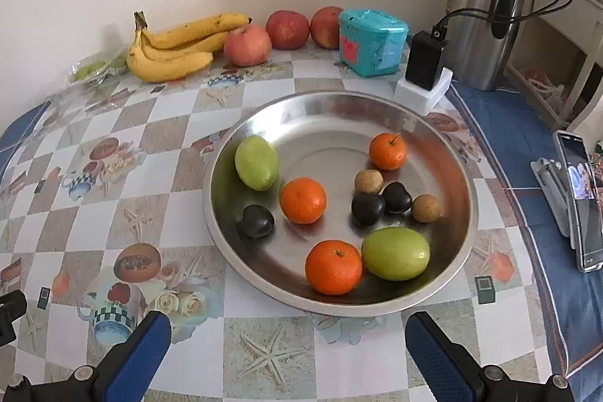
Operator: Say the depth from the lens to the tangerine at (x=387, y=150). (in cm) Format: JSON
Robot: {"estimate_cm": 23.3}
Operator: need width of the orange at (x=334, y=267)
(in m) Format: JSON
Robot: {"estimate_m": 0.039}
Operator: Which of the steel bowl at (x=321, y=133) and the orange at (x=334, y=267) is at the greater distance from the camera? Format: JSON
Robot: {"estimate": "steel bowl"}
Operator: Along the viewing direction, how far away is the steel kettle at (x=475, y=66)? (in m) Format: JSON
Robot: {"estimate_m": 0.308}
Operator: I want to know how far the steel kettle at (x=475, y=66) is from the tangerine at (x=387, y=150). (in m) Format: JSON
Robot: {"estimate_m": 0.294}
